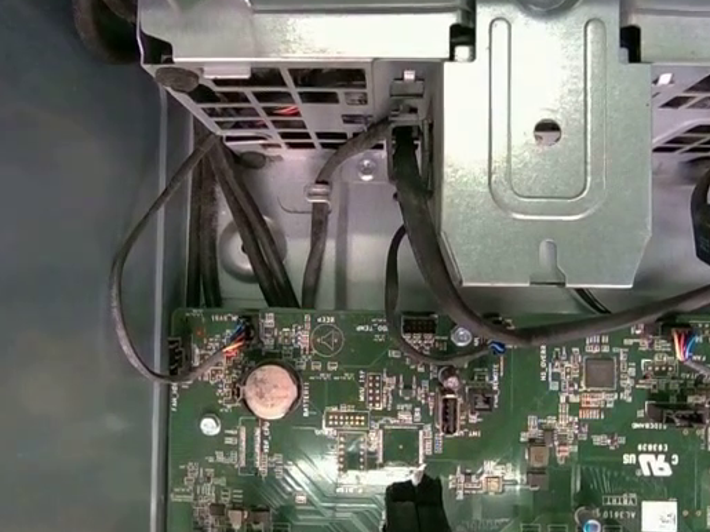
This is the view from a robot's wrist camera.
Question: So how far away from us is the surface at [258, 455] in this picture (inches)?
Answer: Its depth is about 8.1 inches.

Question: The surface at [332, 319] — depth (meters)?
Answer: Roughly 0.206 meters from the viewpoint.

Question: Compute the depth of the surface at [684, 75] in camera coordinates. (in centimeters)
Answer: Estimated at 13.1 centimeters.

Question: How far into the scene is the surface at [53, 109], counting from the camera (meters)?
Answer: 0.140 meters, roughly.

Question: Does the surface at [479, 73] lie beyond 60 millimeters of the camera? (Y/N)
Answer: Y

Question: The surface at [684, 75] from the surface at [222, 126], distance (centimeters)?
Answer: ~13.6 centimeters

